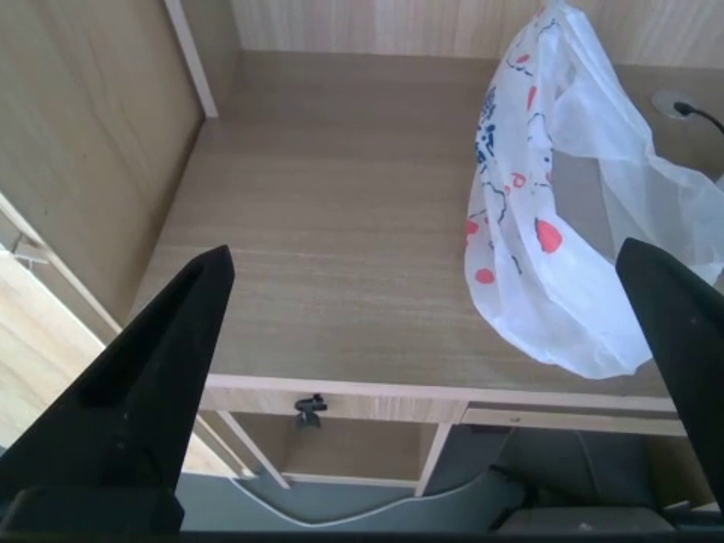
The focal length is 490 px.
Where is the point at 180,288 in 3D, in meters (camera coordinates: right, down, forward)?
(-0.038, 0.004, 0.105)

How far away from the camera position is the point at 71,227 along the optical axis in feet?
1.324

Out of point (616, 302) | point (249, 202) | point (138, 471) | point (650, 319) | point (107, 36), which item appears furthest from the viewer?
point (249, 202)

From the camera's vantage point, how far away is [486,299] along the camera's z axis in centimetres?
41.2

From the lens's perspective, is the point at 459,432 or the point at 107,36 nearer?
the point at 107,36

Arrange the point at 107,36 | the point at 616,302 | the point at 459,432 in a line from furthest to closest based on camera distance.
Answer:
the point at 459,432, the point at 107,36, the point at 616,302

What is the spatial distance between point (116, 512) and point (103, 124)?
1.438 ft

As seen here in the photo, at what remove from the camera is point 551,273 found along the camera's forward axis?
1.282 ft

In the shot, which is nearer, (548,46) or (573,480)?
(548,46)

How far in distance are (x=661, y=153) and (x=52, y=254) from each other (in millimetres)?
618

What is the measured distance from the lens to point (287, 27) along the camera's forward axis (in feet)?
2.145

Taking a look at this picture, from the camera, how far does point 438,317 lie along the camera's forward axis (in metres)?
0.445

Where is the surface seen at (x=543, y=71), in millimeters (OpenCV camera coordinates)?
(159, -174, 436)

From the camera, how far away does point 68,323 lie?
1.461 ft

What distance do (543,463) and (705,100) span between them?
752mm

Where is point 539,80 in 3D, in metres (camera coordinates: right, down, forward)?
(0.151, -0.163, 0.426)

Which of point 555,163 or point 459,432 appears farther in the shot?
point 459,432

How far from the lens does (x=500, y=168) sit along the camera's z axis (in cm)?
44.4

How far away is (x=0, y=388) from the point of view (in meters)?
0.638

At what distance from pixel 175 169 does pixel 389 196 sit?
23.8 centimetres

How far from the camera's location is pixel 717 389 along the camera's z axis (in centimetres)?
8.8

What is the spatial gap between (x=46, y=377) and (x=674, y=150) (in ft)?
2.529

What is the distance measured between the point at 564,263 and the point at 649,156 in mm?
228
